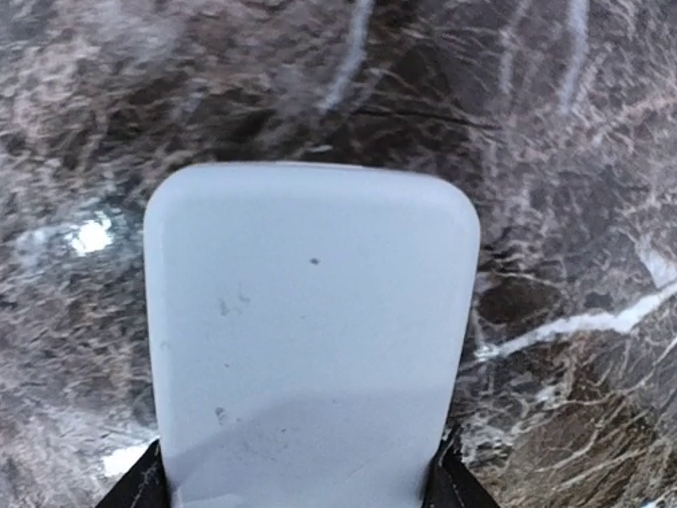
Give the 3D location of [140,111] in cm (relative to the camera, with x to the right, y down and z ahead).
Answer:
(-4.6, -3.3, 9.6)

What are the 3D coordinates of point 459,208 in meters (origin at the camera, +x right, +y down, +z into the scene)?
(0.020, -0.007, 0.074)

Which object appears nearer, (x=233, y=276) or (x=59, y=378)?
(x=233, y=276)

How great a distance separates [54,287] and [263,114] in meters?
0.072

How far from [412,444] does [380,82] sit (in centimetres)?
7.5

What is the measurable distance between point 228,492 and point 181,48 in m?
0.096

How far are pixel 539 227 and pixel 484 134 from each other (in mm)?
26

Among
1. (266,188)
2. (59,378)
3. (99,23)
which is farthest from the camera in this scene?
(59,378)

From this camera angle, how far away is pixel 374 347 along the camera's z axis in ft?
0.251

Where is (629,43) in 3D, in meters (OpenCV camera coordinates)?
(0.075, -0.051, 0.092)

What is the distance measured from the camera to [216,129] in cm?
9.7

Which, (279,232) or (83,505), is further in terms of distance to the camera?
(83,505)

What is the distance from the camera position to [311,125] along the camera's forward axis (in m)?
0.097

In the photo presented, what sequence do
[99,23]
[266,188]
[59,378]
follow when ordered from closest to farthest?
1. [266,188]
2. [99,23]
3. [59,378]

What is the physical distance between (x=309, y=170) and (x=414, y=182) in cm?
1.7

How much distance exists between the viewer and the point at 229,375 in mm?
76

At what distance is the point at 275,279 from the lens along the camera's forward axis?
73 mm

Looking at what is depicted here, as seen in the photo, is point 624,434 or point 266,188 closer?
point 266,188

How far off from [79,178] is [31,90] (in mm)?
28

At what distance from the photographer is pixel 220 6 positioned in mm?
91

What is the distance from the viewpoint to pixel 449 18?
0.092m

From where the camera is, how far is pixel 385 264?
0.242 feet

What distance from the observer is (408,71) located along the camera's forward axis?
9.5cm
